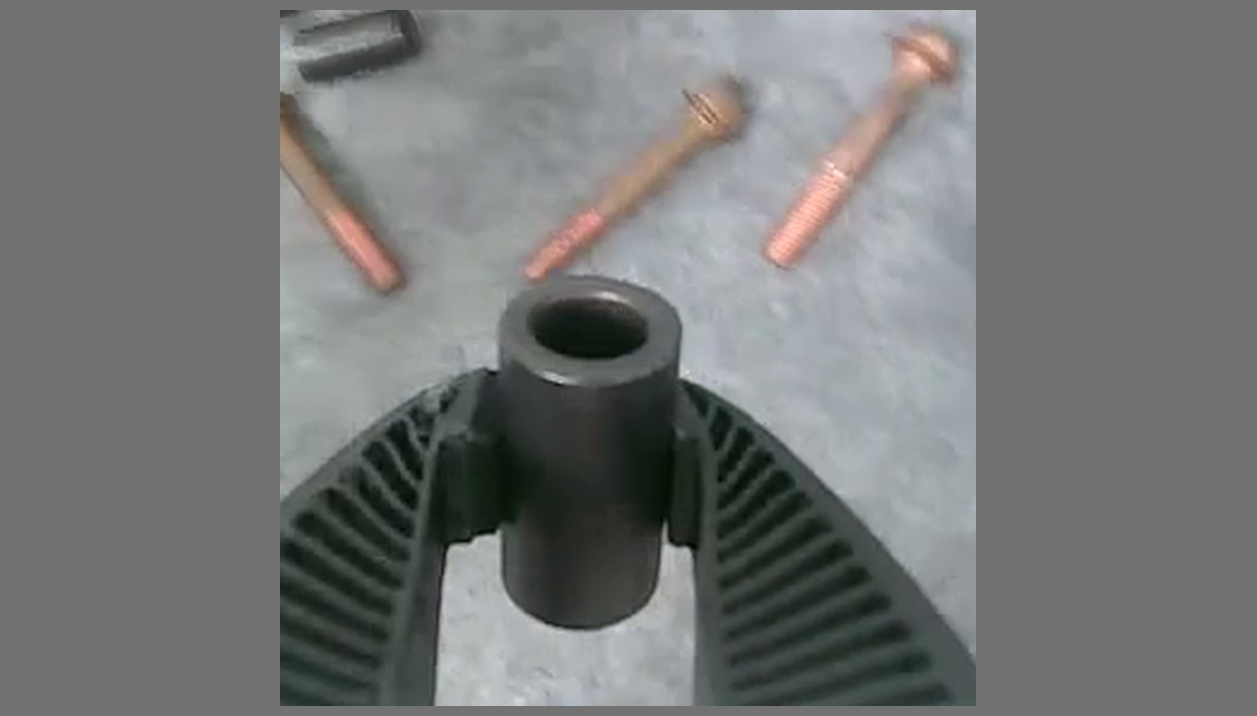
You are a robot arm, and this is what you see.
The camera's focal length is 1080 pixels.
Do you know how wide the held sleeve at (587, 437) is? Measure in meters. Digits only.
0.018
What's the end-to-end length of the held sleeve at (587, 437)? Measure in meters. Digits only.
0.042
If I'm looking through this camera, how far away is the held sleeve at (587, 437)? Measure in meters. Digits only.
0.114
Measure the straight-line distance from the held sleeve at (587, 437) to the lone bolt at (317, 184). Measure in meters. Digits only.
0.221
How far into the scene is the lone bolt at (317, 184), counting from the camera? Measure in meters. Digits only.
0.313
